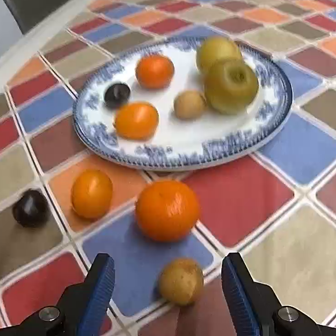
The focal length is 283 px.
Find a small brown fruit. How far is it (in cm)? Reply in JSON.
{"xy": [180, 281], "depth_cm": 14.3}
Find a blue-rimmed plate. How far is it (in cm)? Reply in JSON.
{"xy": [187, 153], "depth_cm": 21.1}
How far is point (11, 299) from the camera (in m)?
0.17
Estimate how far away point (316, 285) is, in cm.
14.9
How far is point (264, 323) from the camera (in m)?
0.07
